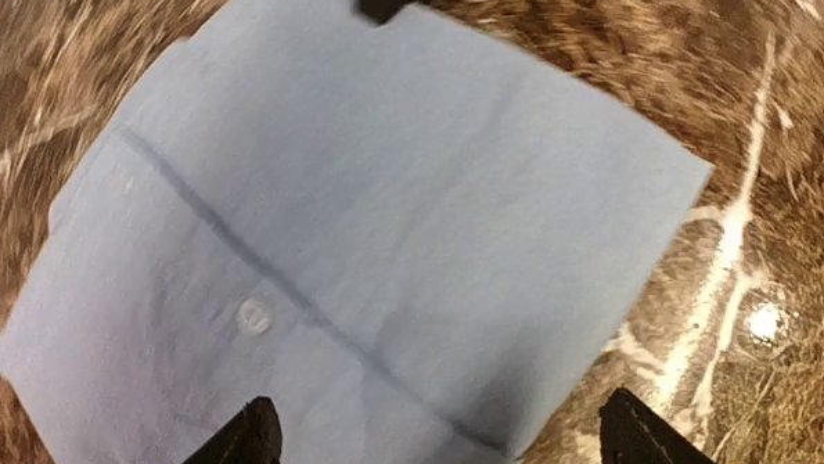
Query: If the fabric at (x=389, y=230) stays put, which way does the button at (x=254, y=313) go to reach it, right or left?
Result: right
Query: Which way does the button have to go in the picture to reach the fabric at (x=389, y=230)? Up or down?
Result: up
